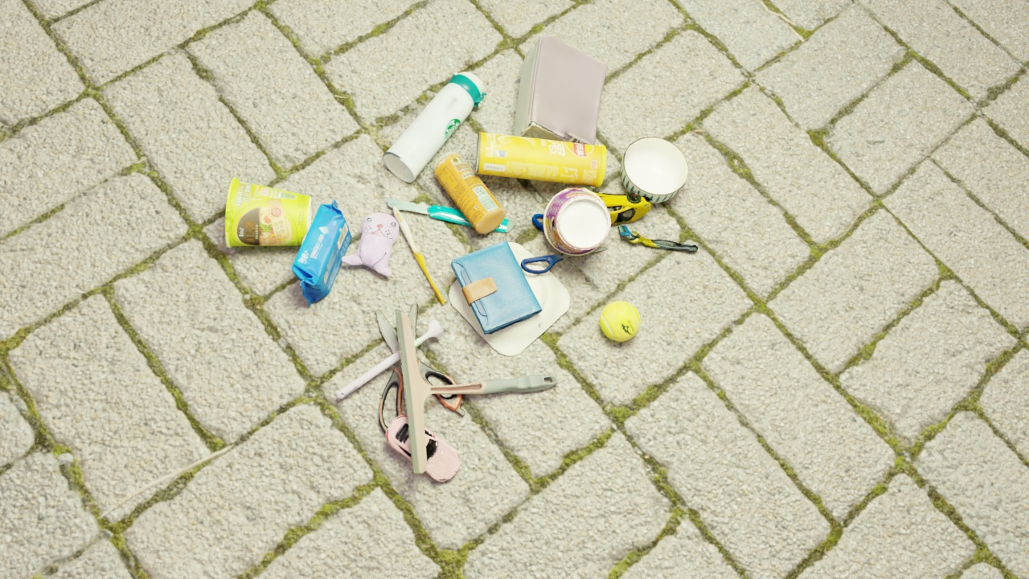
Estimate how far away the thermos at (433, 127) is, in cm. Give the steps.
Edge pixels: (476, 76), (393, 173)
True size across the view ≈ 22.2 cm
Size in the image = √((476 − 393)² + (173 − 76)²) = 128 px
Focal length ≈ 740 px
Distance from the camera = focal length × true size / size in the image = 740 × 22.2 / 128 = 128.3 cm
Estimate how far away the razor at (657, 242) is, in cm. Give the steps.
Edge pixels: (618, 229), (697, 250)
True size across the view ≈ 14.0 cm
Size in the image = √((697 − 618)² + (250 − 229)²) = 82 px
Distance from the camera = focal length × true size / size in the image = 740 × 14.0 / 82 = 126.3 cm
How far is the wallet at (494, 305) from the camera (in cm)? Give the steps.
Edge pixels: (479, 249), (514, 323)
True size across the view ≈ 12.9 cm
Size in the image = √((514 − 479)² + (323 − 249)²) = 82 px
Distance from the camera = focal length × true size / size in the image = 740 × 12.9 / 82 = 116.4 cm
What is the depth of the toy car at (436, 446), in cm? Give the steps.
Edge pixels: (390, 422), (456, 473)
True size across the view ≈ 12.3 cm
Size in the image = √((456 − 390)² + (473 − 422)²) = 83 px
Distance from the camera = focal length × true size / size in the image = 740 × 12.3 / 83 = 109.7 cm
